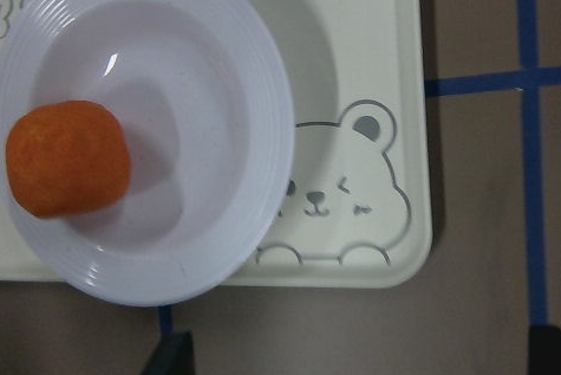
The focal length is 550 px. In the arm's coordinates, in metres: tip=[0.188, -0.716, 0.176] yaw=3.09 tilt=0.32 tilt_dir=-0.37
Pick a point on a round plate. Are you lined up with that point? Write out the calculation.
Round plate: pixel (142, 33)
Where the gripper would land: (425, 241)
Error right in the picture: about -0.182 m
Error up in the picture: about 0.133 m
Picture right, in the arm's axes = (cos(yaw), sin(yaw)) = (cos(3.09), sin(3.09)) = (-0.999, 0.052)
Picture up, in the arm's axes = (-sin(yaw), cos(yaw)) = (-0.052, -0.999)
Move = error right * picture right + error up * picture up = -0.182 * (-0.999, 0.052) + 0.133 * (-0.052, -0.999) = (0.175, -0.142) m
Target = tip + move = (0.188, -0.716) + (0.175, -0.142) = (0.363, -0.858) m
Length of the move = sqrt(0.175^2 + (-0.142)^2) = 0.225 m
Lined up (within 0.02 m)? 0.225 >= 0.02, so no
